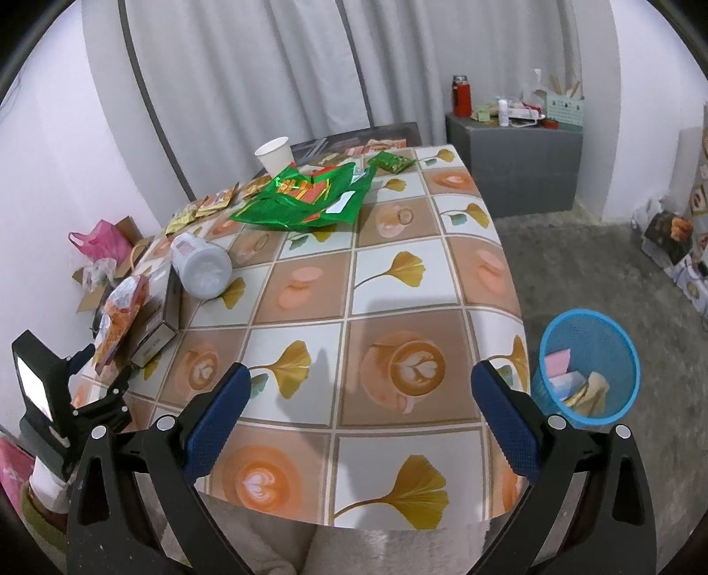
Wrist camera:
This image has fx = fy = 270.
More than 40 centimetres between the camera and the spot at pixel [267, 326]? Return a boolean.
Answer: False
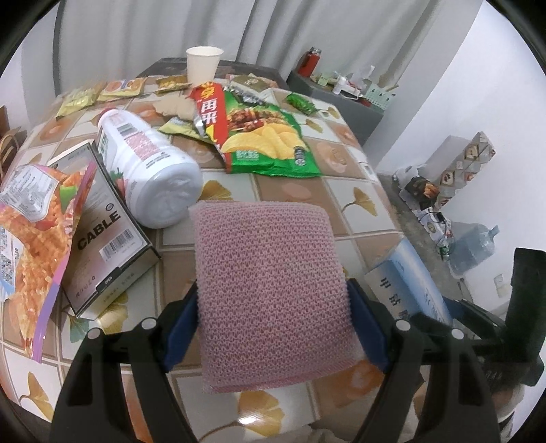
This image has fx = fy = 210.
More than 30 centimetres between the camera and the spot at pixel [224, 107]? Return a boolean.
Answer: False
